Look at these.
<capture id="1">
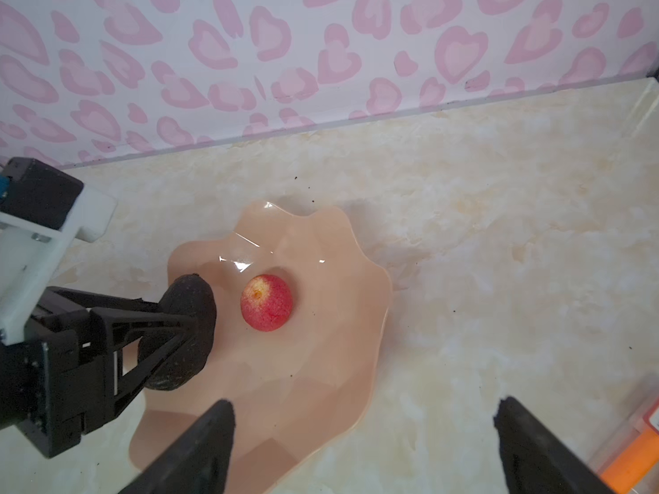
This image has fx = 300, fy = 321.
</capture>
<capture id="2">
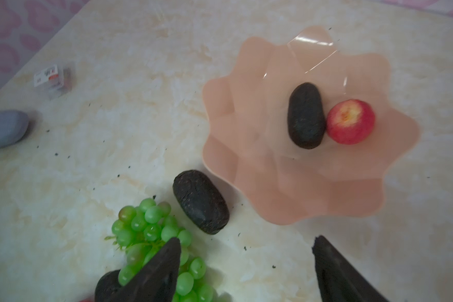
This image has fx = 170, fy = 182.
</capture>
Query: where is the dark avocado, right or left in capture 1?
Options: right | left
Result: left
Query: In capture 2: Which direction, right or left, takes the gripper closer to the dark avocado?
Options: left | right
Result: right
